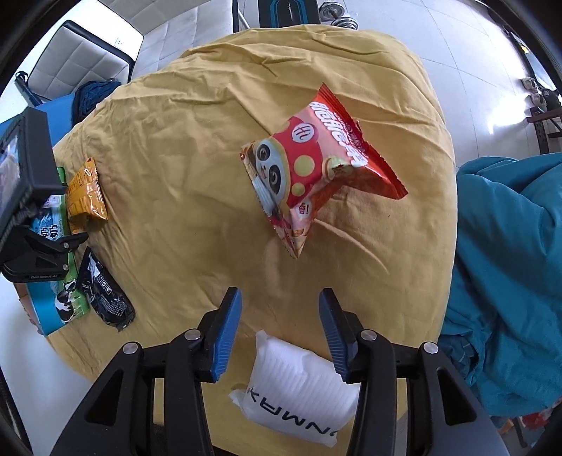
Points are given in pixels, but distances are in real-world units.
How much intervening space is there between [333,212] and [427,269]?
8.3 centimetres

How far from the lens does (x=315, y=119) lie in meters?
0.096

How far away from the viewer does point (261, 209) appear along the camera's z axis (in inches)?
6.01

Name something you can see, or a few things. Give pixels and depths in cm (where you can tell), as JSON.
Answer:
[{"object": "cloth", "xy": [183, 140], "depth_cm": 15.5}, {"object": "red panda snack bag", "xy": [312, 168], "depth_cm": 9.6}, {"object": "teal blanket", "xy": [509, 263]}, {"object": "white tissue pack", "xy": [299, 378], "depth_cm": 14.4}]

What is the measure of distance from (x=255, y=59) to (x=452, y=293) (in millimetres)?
392

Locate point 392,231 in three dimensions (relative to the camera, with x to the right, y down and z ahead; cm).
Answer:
(7.5, -0.4, 13.2)

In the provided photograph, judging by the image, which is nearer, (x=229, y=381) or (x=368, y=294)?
(x=368, y=294)

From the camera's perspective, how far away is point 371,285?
141 millimetres

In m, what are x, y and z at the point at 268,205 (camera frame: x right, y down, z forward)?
(-0.007, -0.019, 0.130)

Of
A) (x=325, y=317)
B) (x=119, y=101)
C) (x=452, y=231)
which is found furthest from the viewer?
(x=119, y=101)

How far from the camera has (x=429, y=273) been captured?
131 mm

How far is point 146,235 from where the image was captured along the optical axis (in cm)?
17.9

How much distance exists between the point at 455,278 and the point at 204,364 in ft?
1.136

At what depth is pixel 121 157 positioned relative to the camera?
172 mm

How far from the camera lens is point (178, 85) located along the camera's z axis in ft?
0.486

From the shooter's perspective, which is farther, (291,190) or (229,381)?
(229,381)

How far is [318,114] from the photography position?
0.097 meters

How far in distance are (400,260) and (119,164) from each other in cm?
27.3
